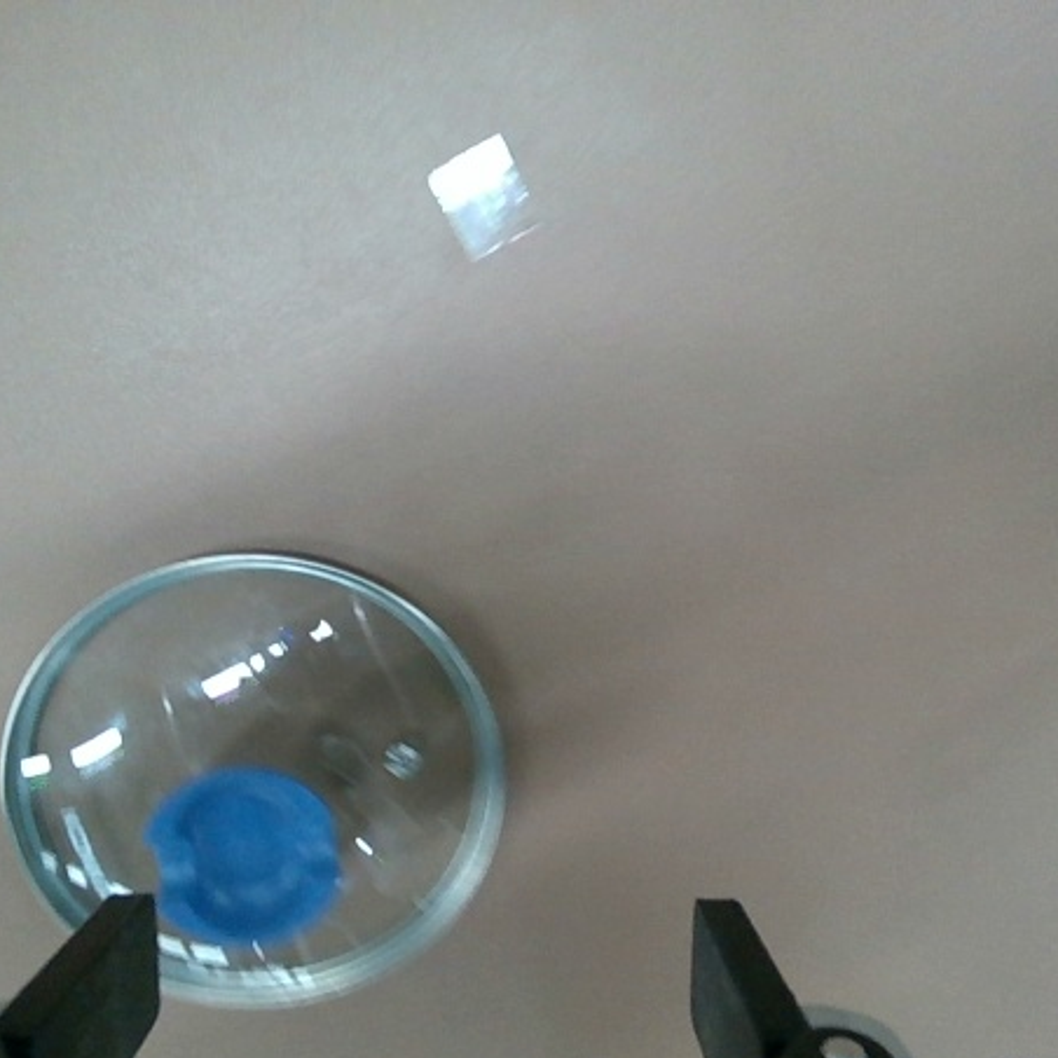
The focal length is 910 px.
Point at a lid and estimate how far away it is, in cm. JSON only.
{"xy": [253, 743], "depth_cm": 31.9}
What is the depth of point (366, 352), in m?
0.294
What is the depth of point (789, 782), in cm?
35.2
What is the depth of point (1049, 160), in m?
0.308
